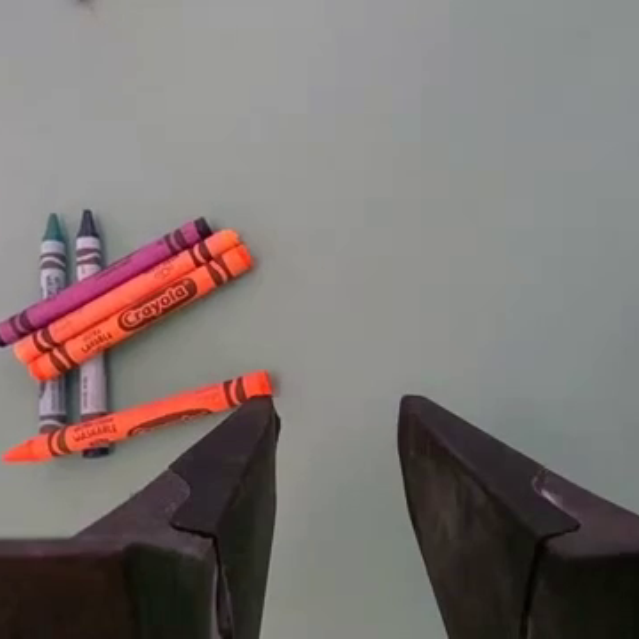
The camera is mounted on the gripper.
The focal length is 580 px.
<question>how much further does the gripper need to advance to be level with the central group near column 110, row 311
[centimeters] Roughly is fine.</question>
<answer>9</answer>
